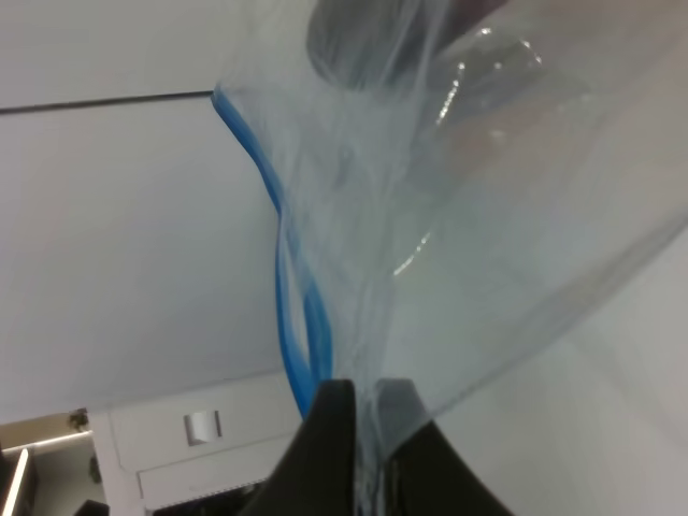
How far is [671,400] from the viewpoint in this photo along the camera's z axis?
25.9 cm

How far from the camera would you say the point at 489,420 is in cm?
39.5

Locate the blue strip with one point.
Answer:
(291, 311)

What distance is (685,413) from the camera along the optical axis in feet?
0.83
